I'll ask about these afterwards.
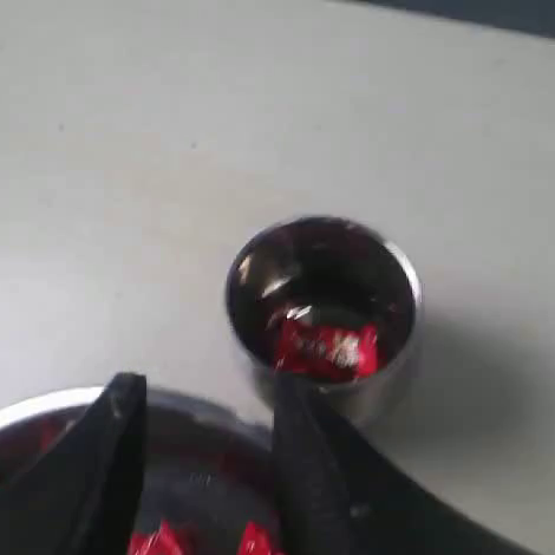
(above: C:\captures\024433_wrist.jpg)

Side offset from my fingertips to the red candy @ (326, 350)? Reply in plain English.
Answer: The side offset from the fingertips to the red candy @ (326, 350) works out to 45 mm right.
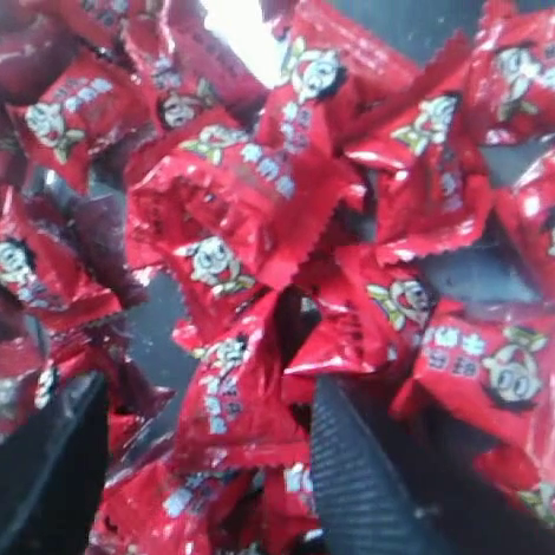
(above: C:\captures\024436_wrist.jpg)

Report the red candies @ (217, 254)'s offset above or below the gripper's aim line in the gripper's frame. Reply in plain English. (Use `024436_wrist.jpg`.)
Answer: To bring the jaws onto the red candies @ (217, 254) vertically in the wrist view, the gripper should travel 27 mm up.
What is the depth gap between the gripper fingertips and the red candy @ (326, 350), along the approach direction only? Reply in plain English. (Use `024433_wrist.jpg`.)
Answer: Projected onto the approach axis, the distance from the fingertips to the red candy @ (326, 350) comes to 101 mm.
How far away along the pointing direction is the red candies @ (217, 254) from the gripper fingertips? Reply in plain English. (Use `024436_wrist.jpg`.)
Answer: Ignoring sideways offset, the red candies @ (217, 254) are ahead of the fingertips along the tool axis by 21 mm.
